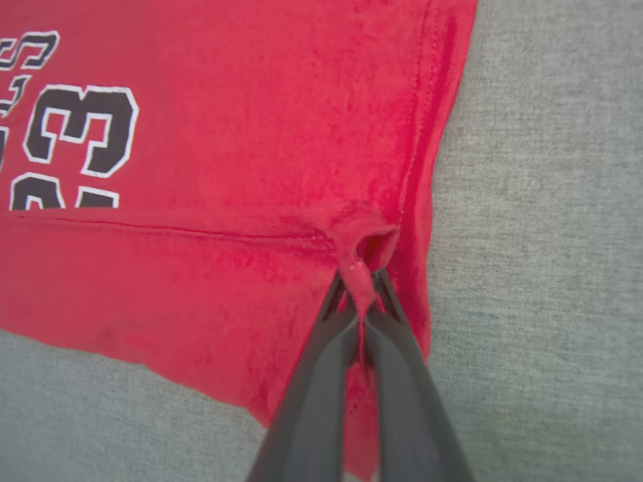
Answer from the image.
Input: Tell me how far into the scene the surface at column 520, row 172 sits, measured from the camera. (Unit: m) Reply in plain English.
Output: Measured from the camera, the surface at column 520, row 172 is 0.099 m away.
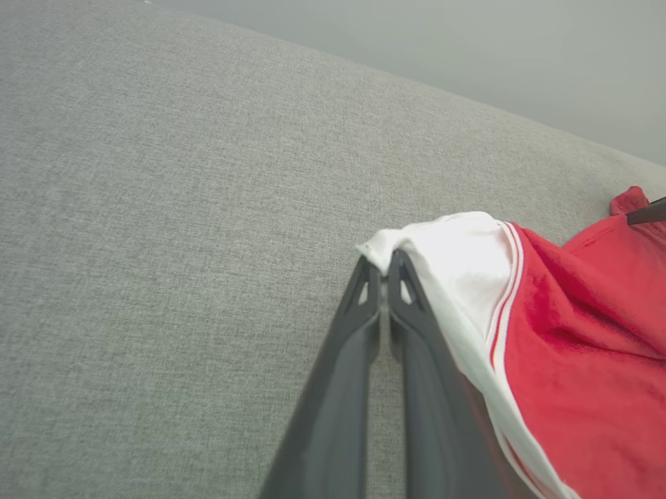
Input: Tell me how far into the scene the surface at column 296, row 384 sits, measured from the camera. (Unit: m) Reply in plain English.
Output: Measured from the camera, the surface at column 296, row 384 is 0.153 m away.
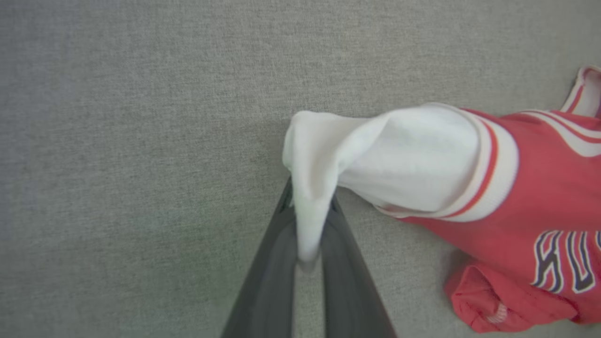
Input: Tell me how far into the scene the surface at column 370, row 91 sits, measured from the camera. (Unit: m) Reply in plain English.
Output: Measured from the camera, the surface at column 370, row 91 is 0.139 m away.
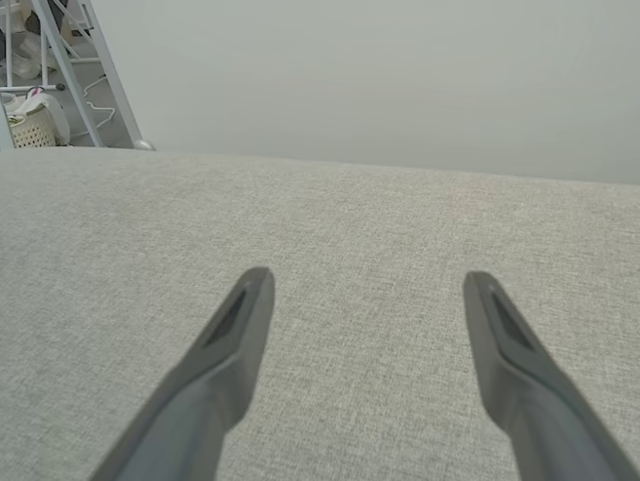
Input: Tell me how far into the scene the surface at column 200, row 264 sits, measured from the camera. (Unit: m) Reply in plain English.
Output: Measured from the camera, the surface at column 200, row 264 is 0.267 m away.
